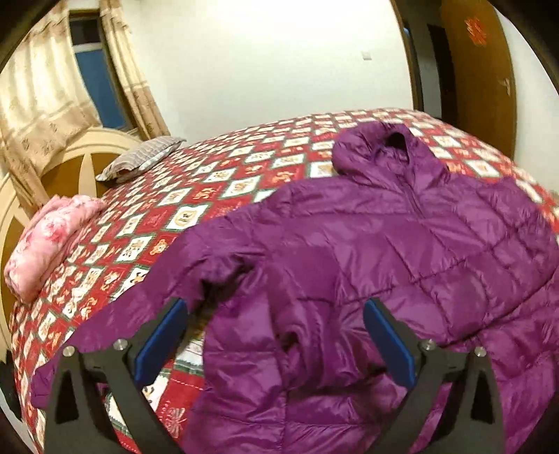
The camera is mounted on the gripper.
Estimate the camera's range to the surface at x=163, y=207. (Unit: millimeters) 483
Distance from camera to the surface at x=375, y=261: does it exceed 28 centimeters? no
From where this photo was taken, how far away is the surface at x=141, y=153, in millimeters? 1065
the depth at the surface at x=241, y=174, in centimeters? 53
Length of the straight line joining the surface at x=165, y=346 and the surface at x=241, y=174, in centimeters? 50
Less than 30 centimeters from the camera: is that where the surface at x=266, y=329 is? yes
